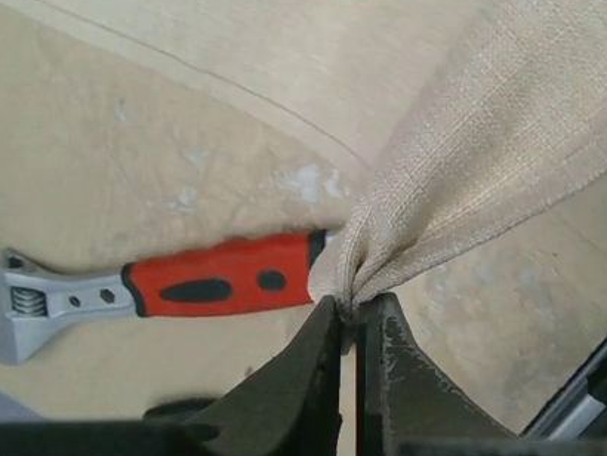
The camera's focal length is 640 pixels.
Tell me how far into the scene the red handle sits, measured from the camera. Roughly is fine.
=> 0.29m.
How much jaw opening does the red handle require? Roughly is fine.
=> 0.03m.
